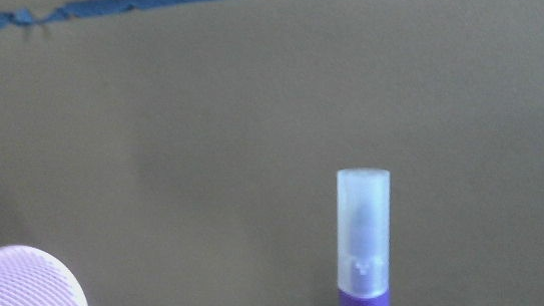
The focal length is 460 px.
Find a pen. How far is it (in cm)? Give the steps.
Position in the image: (362, 188)
Edge pixels: (338, 281), (388, 281)
Size in pixels = 388 − 338 = 50 px
True size ≈ 1.4 cm
Depth = focal length × true size / size in pixels = 460 × 1.4 / 50 = 12.9 cm
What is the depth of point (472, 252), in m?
0.230
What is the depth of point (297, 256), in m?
0.242
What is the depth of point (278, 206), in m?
0.244
